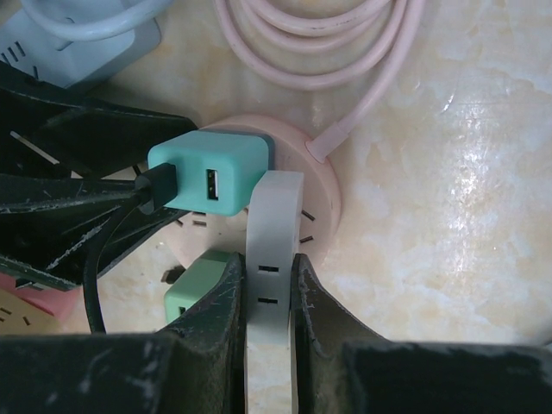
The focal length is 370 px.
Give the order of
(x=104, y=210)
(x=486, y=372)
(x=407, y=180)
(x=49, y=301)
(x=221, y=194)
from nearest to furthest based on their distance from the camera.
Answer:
(x=486, y=372) < (x=221, y=194) < (x=104, y=210) < (x=407, y=180) < (x=49, y=301)

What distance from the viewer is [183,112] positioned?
21.9 centimetres

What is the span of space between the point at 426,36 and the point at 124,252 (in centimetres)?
18.0

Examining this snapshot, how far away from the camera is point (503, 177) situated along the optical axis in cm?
18.3

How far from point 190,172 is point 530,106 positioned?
0.157 meters

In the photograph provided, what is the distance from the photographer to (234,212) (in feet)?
0.494

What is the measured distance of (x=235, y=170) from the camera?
0.477 feet

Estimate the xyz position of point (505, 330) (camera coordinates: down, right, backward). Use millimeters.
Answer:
(72, 134, -212)

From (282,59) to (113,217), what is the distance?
0.114 metres

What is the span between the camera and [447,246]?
20.4cm

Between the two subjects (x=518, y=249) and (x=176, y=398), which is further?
(x=518, y=249)

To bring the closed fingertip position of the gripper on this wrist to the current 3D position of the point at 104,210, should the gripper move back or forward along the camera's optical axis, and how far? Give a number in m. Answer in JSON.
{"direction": "forward", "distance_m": 0.025}

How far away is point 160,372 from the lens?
3.8cm

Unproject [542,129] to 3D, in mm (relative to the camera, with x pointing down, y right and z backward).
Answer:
(-36, 126, -171)

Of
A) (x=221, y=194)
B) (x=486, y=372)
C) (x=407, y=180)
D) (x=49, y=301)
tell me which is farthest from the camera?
(x=49, y=301)

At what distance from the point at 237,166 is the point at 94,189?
6.7 cm

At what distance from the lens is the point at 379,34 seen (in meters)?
0.177

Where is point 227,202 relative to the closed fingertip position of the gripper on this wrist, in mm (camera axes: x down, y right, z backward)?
(-23, -19, 0)

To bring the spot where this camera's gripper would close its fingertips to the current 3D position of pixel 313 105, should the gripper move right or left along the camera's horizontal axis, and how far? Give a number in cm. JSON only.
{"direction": "right", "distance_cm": 2.1}

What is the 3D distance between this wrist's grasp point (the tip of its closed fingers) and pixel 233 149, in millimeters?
47

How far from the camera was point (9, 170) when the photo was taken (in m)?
0.187

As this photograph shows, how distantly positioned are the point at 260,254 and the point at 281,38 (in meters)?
0.117

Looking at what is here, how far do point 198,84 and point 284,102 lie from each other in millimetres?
50

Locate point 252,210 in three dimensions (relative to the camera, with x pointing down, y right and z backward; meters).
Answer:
(0.001, -0.008, -0.133)

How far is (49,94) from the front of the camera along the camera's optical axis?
186mm

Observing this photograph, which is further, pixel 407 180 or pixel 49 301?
pixel 49 301
